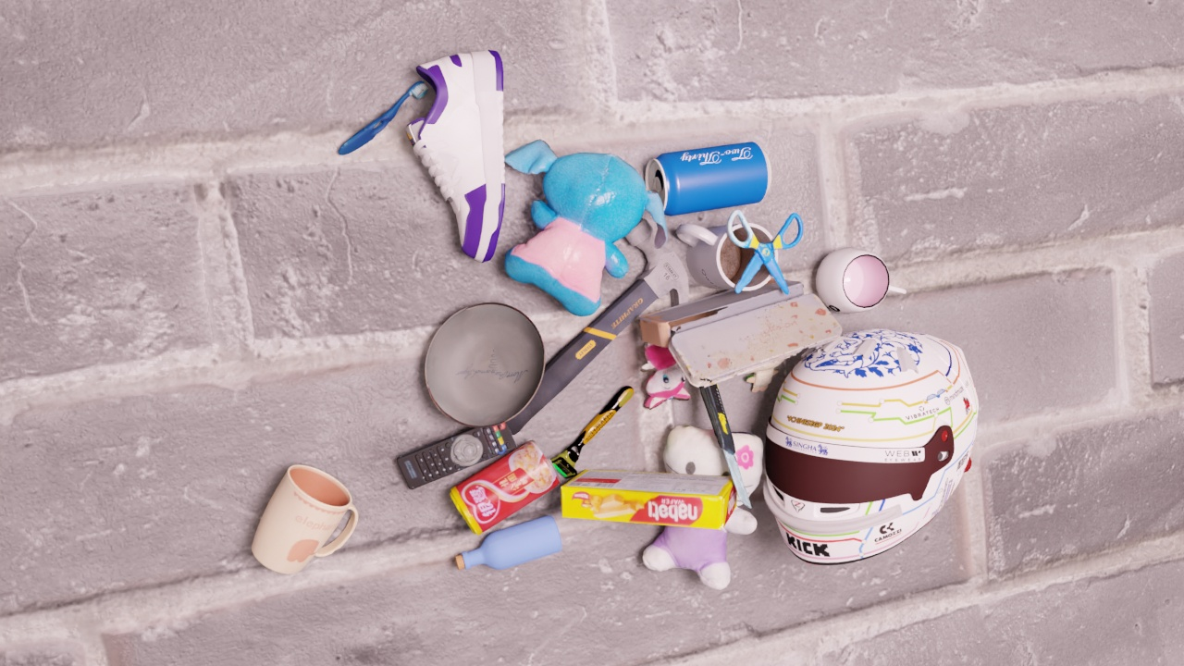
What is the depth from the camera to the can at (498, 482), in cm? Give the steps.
Edge pixels: (461, 515), (549, 459)
Physical size across the view ~ 12.9 cm
Size in the image = sqrt((549 - 461)**2 + (515 - 459)**2) = 104 px
Focal length ~ 850 px
Distance = focal length * physical size / size in the image = 850 * 12.9 / 104 = 105.4 cm
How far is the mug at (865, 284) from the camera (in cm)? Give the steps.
Edge pixels: (815, 289), (904, 289)
Physical size across the view ~ 12.1 cm
Size in the image = 904 - 815 = 89 px
Distance = focal length * physical size / size in the image = 850 * 12.1 / 89 = 115.6 cm
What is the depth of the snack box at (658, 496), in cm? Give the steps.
Edge pixels: (560, 492), (736, 504)
Physical size across the view ~ 21.5 cm
Size in the image = sqrt((736 - 560)**2 + (504 - 492)**2) = 176 px
Distance = focal length * physical size / size in the image = 850 * 21.5 / 176 = 103.8 cm
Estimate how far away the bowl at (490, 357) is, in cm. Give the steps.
Edge pixels: (483, 302), (483, 426)
Physical size across the view ~ 14.9 cm
Size in the image = 426 - 302 = 124 px
Distance = focal length * physical size / size in the image = 850 * 14.9 / 124 = 102.1 cm
